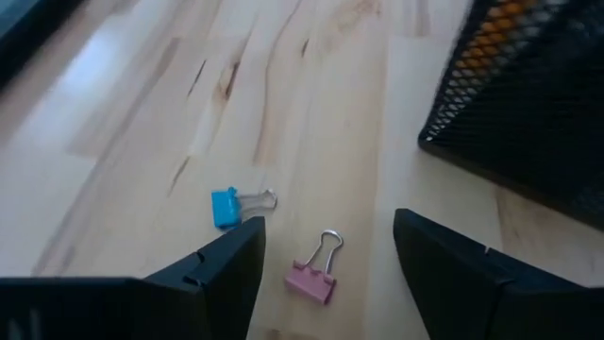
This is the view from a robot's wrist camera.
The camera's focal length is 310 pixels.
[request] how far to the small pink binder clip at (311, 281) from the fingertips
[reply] about 0.021 m
